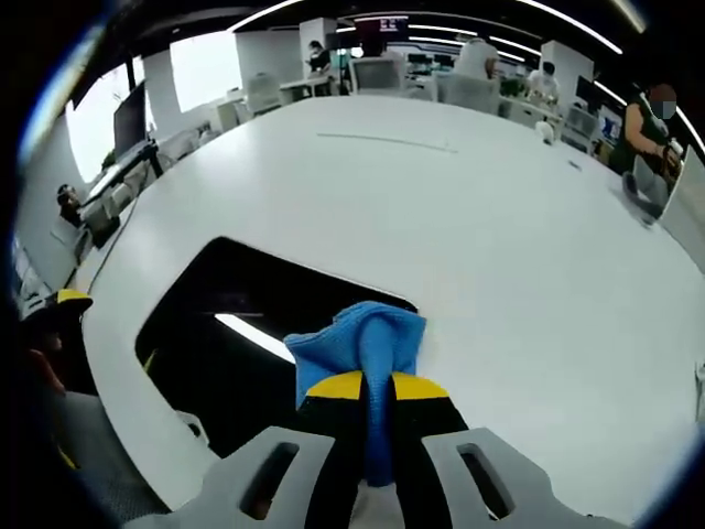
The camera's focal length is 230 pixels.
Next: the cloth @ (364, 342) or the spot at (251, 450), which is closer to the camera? The spot at (251, 450)
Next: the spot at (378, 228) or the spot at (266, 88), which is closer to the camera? The spot at (378, 228)
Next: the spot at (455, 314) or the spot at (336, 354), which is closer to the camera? The spot at (336, 354)
